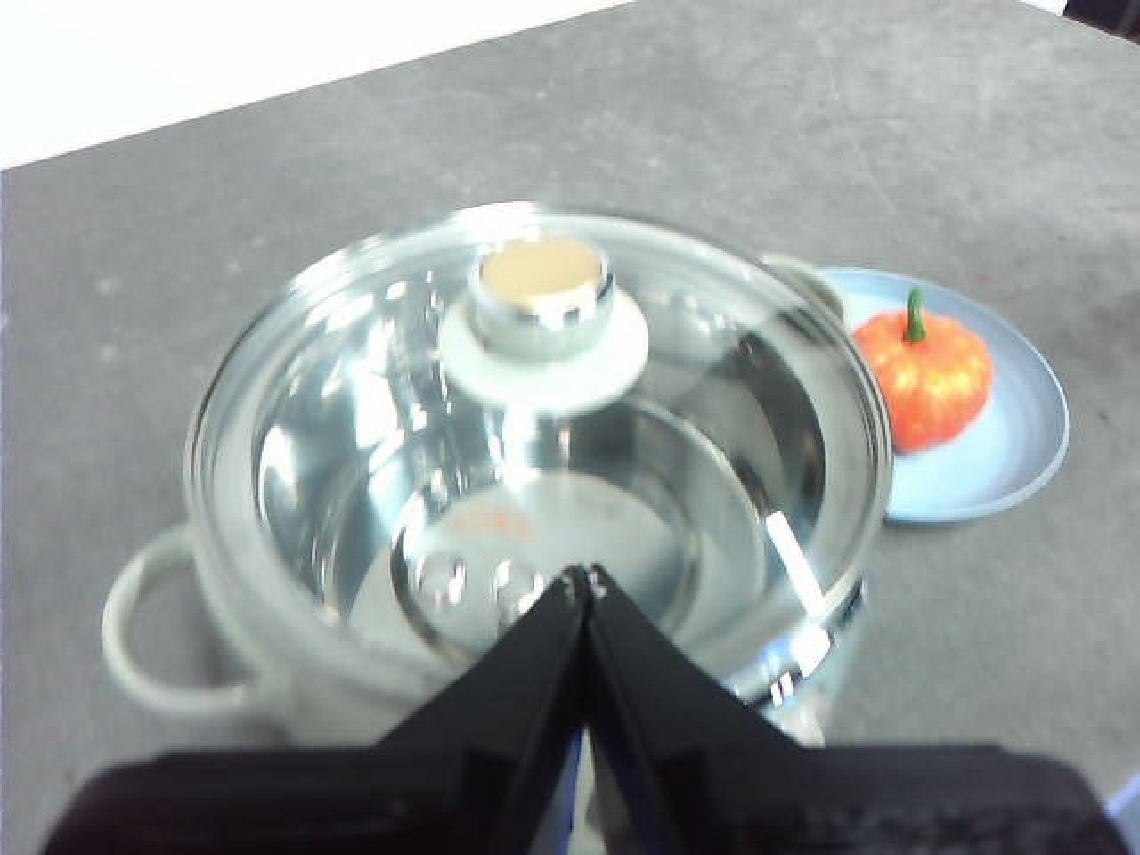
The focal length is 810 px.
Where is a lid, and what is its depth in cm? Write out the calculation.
Pixel: (496, 396)
Endpoints: (189, 451), (887, 447)
Size in the image = √((887 - 189)² + (451 - 447)²) = 698 px
Actual size ≈ 23.9 cm
Distance from the camera = focal length × actual size / size in the image = 810 × 23.9 / 698 = 27.7 cm
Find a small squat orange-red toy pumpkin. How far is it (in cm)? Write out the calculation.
Pixel: (932, 366)
Endpoints: (907, 308), (955, 435)
Size in the image = √((955 - 907)² + (435 - 308)²) = 136 px
Actual size ≈ 7.2 cm
Distance from the camera = focal length × actual size / size in the image = 810 × 7.2 / 136 = 42.9 cm
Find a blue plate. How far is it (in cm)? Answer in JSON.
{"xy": [1007, 455], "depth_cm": 45.2}
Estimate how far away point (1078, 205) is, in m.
0.632
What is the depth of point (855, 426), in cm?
29.3
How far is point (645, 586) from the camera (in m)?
0.327
